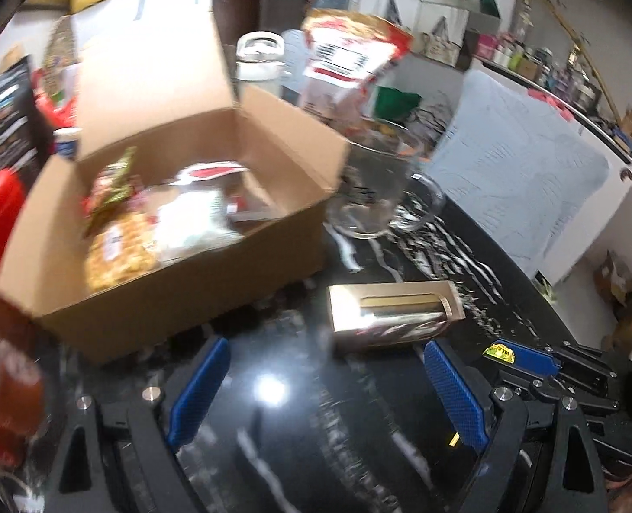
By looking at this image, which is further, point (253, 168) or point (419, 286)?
point (253, 168)

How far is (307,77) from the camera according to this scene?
325 millimetres

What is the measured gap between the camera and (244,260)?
17.1 centimetres

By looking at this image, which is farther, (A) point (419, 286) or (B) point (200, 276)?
(A) point (419, 286)

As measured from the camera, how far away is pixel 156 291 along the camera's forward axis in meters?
0.142

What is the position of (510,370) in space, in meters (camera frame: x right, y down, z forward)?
(0.116, 0.068, 0.117)

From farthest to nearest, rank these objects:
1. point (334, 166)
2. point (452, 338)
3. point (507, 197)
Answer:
point (507, 197)
point (452, 338)
point (334, 166)

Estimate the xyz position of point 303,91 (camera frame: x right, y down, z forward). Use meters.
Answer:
(-0.021, -0.248, 0.345)

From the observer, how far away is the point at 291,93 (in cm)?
64.8

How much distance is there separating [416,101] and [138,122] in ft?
6.767

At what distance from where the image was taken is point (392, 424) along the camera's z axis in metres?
0.161

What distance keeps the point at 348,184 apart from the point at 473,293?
17.3 centimetres

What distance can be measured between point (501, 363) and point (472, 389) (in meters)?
0.083

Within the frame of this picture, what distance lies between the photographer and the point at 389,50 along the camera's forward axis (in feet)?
0.871

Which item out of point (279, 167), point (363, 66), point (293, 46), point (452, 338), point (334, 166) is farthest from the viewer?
point (293, 46)

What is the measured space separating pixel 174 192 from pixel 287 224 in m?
0.219

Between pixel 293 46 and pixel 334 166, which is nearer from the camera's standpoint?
pixel 334 166

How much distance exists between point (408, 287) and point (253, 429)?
15.2cm

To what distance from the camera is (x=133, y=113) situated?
245 millimetres

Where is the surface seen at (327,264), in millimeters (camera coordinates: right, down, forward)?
(11, 8, 255)

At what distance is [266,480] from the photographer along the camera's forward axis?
12.9cm

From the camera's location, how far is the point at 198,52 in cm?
27.4

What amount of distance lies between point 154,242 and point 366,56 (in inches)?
13.54
